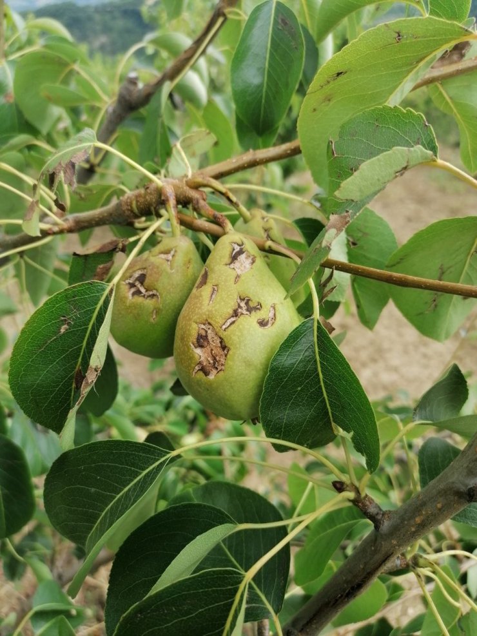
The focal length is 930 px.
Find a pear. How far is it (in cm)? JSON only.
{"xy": [232, 328], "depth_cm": 34.4}
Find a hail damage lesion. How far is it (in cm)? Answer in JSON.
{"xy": [209, 350], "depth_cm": 34.4}
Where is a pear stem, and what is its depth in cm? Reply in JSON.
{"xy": [220, 191], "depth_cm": 38.7}
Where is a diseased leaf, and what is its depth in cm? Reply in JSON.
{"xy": [349, 161], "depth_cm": 34.1}
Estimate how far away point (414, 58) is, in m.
0.354
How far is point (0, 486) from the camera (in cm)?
44.6
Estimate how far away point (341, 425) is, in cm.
35.6
